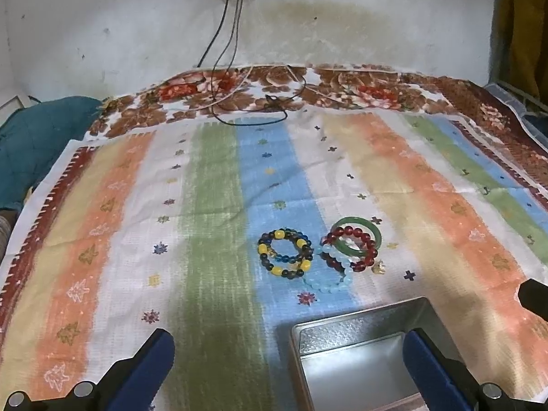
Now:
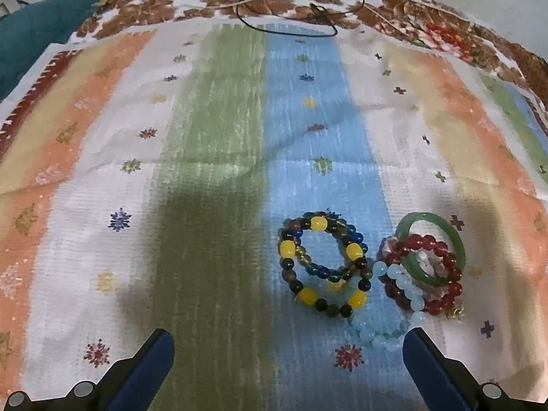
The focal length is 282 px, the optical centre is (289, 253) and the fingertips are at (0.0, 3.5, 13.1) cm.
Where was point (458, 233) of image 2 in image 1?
[376, 225]
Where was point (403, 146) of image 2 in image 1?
[332, 184]
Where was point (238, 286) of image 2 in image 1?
[236, 271]
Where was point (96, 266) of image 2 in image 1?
[146, 273]
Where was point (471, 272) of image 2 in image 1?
[388, 245]
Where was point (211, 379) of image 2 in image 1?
[223, 314]
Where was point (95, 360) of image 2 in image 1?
[149, 320]
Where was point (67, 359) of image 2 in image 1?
[128, 324]
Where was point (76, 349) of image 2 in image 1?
[134, 317]
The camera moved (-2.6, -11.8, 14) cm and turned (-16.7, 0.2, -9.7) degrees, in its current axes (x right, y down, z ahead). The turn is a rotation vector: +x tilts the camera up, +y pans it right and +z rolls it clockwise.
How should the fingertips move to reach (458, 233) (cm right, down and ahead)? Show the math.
Match in image 1: (376, 225)
Lens distortion: large, but it mostly cancels out here
With the camera's turn undone = (376, 225) rotated by (16.7, -0.2, 9.7) degrees = (392, 154)
Parallax in y = 154 - 233 = -79 px
Pixels from centre = 154 - 253 = -99 px
Depth = (focal length · move down - pixels from centre · move ahead) / parallax = (282 · (-11.8) - (-99) · 14) / (-79) = (-3327.6 - (-1386)) / (-79) = -1941.6 / (-79) = 24.6 cm
Right of the camera ≈ 17.0 cm
Down from the camera ≈ -2.1 cm
Offset = (right, down, depth) - fingertips = (17.0, -2.1, 24.6) - (0.0, 3.5, 13.1) = (17.0, -5.6, 11.5) cm
Is that point where the fingertips would close? no
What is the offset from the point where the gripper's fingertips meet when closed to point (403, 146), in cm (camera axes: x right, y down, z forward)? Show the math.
Match in image 1: (332, 184)
Lens distortion: too large to triangulate
Estimated depth ≈ 29.3 cm
Right of the camera ≈ 13.4 cm
Down from the camera ≈ -12.6 cm
Offset = (right, down, depth) - fingertips = (13.4, -12.6, 29.3) - (0.0, 3.5, 13.1) = (13.4, -16.1, 16.2) cm
Is that point where the fingertips would close? no
